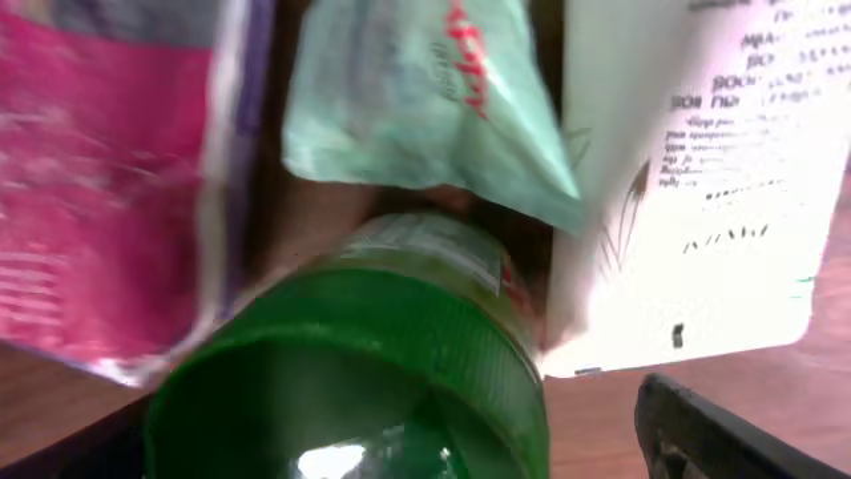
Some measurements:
A sideways reach starts at the white printed pack at (705, 174) and ends at the mint-green pouch at (426, 107). Which image direction is that, left or right?
=> Left
Which direction, left or right, would the mint-green pouch at (426, 107) need to go to end up on the other side of the white printed pack at (705, 174) as seen by the camera?
=> Right
